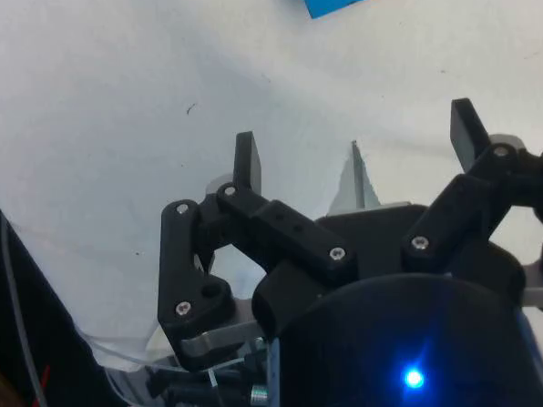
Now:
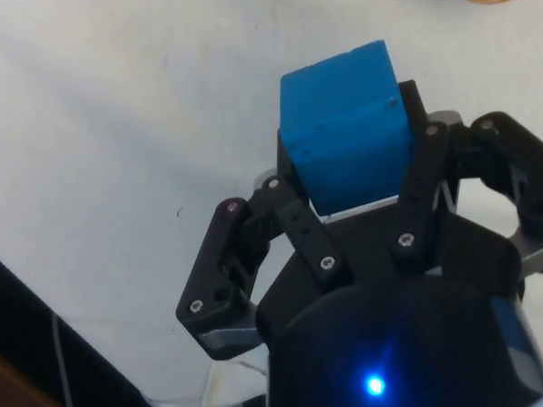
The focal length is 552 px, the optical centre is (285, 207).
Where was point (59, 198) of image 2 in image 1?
[52, 67]
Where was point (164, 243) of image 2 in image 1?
[161, 146]
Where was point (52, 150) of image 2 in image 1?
[62, 2]
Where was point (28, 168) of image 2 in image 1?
[25, 20]
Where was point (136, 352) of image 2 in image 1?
[86, 277]
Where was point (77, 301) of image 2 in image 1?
[35, 204]
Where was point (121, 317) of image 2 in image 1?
[82, 231]
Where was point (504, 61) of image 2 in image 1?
out of view
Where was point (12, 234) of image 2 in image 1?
out of view
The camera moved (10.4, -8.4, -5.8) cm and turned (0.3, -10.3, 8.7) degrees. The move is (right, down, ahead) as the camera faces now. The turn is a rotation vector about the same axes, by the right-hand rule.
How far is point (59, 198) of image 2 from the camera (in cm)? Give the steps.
Same point in image 1: (52, 67)
Lens distortion: small
With the camera's turn undone = (52, 67) rotated by (-0.3, 10.3, -8.7) degrees = (145, 106)
Shift in y = 106 - 198 = -92 px
Pixels from centre = 106 - 207 = -101 px
Depth = (focal length * move down - pixels from centre * move ahead) / shift = (552 * (-8.4) - (-101) * (-5.8)) / (-92) = (-4636.8 - 585.8) / (-92) = -5222.6 / (-92) = 56.8 cm
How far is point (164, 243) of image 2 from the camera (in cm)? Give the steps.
Same point in image 1: (161, 146)
Lens distortion: small
With the camera's turn undone = (161, 146) rotated by (-0.3, 10.3, -8.7) degrees = (255, 162)
Shift in x = 255 - 164 = 91 px
Pixels from centre = 255 - 285 = -30 px
Depth = (focal length * move right - pixels from centre * move ahead) / shift = (552 * 10.4 - (-30) * (-5.8)) / 91 = (5740.8 - 174) / 91 = 5566.8 / 91 = 61.2 cm
